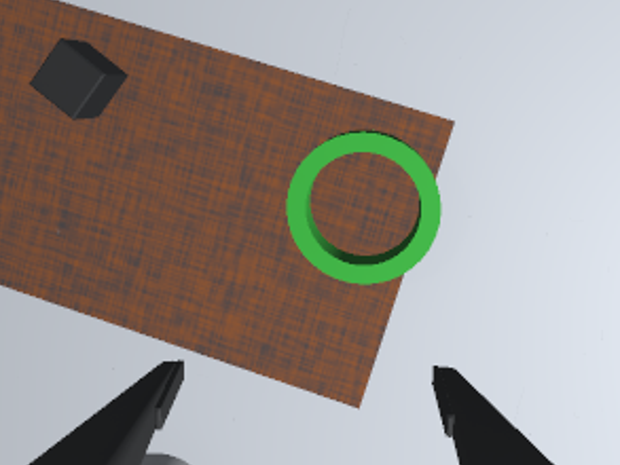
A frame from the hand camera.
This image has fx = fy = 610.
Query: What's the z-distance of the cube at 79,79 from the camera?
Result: Around 0.387 meters
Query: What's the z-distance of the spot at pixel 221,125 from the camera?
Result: Around 0.421 meters
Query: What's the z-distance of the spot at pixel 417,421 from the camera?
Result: Around 0.458 meters
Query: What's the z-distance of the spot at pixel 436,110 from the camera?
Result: Around 0.403 meters
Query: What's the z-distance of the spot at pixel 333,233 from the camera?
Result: Around 0.430 meters
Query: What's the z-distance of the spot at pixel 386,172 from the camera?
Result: Around 0.415 meters
